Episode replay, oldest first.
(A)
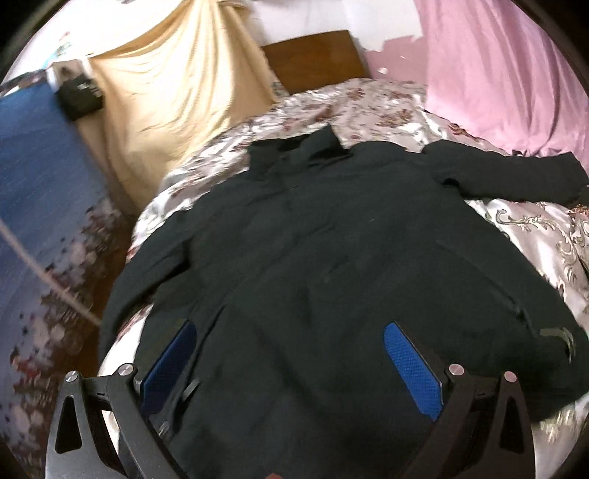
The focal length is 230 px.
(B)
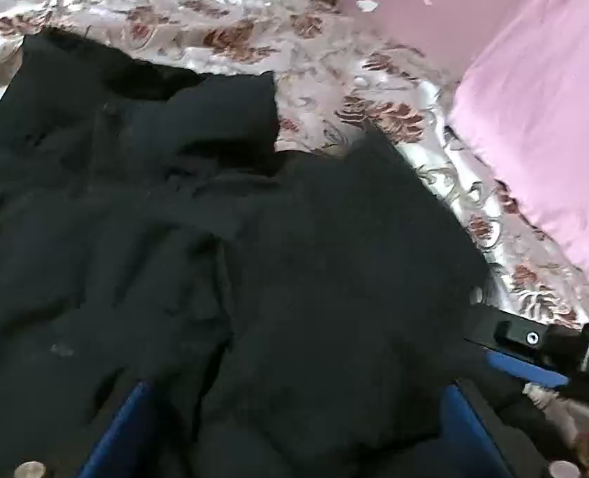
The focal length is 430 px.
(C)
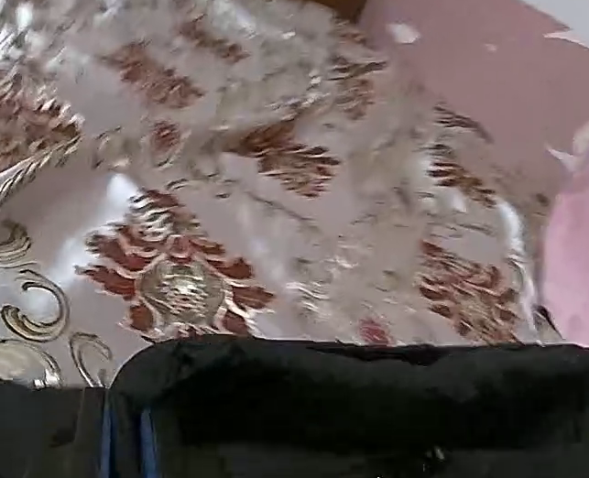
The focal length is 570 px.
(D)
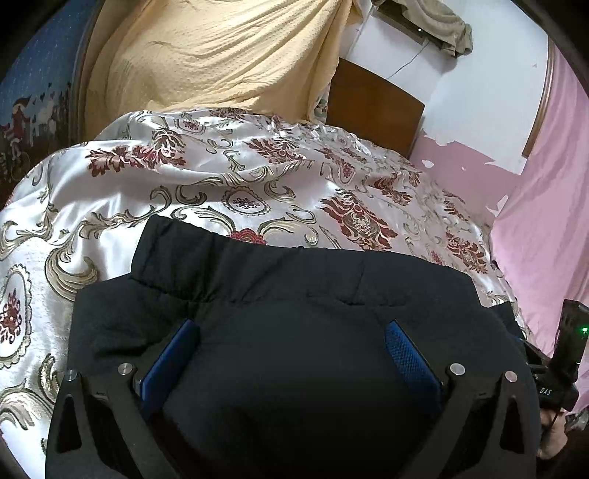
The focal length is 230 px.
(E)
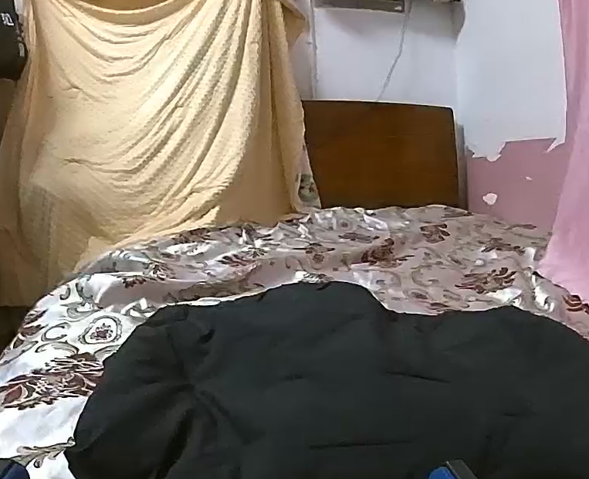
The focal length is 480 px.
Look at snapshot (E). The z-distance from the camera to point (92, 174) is 148 centimeters.
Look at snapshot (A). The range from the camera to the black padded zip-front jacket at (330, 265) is 30 centimeters.
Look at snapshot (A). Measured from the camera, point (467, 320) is 16 centimeters away.
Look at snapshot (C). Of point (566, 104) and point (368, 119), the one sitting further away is point (566, 104).
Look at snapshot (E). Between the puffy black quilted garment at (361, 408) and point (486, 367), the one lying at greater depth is point (486, 367).
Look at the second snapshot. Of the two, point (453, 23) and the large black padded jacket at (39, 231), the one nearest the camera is the large black padded jacket at (39, 231).
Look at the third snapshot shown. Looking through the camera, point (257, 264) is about 50 centimeters away.
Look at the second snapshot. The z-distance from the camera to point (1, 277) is 19 centimeters.
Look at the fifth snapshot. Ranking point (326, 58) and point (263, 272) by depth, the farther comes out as point (326, 58).
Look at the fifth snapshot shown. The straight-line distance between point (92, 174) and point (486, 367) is 141 centimeters.
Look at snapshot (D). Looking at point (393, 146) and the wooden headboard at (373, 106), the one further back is point (393, 146).
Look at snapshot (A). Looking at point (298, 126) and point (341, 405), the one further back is point (298, 126).
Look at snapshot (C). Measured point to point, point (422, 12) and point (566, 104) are 56 centimeters apart.
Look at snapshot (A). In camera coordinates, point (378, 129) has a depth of 62 centimeters.
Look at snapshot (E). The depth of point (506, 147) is 184 centimeters.
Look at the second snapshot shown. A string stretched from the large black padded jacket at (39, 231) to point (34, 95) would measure 12 centimeters.
